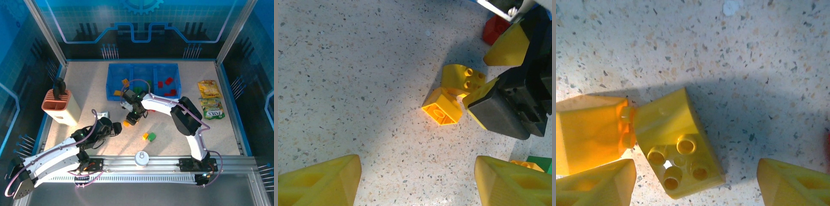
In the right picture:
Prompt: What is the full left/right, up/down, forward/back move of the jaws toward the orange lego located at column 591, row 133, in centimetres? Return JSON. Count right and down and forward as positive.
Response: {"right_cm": -5.0, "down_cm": -2.5, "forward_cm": -0.4}

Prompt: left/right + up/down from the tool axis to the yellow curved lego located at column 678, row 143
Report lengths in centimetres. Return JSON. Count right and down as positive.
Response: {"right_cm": -0.9, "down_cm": -2.0}

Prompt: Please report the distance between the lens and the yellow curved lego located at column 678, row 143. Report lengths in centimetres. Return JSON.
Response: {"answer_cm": 8.0}

